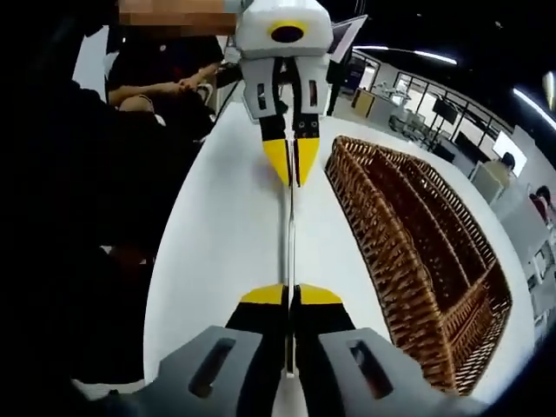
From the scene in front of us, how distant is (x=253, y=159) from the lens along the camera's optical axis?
0.25m

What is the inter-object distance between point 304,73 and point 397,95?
5.61m

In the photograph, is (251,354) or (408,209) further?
(408,209)

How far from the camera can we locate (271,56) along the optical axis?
4.97 inches

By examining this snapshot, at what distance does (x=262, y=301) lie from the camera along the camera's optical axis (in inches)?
3.32

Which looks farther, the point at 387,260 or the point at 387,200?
the point at 387,200

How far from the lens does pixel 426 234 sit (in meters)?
0.17

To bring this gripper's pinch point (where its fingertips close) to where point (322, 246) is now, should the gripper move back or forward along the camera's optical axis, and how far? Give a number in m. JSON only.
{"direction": "forward", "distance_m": 0.041}

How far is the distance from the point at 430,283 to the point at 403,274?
0.278ft

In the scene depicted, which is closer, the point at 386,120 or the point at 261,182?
the point at 261,182

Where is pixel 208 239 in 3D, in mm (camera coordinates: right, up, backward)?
(-70, -32, -147)

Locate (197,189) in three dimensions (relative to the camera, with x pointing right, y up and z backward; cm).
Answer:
(-10.1, 1.4, -18.6)

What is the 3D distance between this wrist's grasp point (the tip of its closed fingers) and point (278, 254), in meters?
0.03

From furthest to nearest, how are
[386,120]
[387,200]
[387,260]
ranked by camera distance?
1. [386,120]
2. [387,200]
3. [387,260]

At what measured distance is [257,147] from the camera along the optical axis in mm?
279

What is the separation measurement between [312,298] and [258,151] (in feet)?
0.75

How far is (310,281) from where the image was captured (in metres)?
0.14

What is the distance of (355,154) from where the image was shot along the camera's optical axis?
273 millimetres

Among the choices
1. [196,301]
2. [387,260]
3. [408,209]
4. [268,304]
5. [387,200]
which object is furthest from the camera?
[387,200]

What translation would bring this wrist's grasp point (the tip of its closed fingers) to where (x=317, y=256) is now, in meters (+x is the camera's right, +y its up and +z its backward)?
(0.015, 0.007, -0.031)

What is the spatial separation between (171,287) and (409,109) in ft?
19.97

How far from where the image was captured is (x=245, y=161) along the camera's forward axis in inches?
9.58

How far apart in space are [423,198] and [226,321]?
0.33m

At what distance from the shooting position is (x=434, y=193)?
22.8cm

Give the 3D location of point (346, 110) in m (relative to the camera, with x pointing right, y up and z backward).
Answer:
(1.462, 2.315, -4.037)

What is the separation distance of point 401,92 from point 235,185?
224.88 inches

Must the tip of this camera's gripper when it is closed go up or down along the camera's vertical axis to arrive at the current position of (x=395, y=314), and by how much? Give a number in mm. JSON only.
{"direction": "down", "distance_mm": 35}
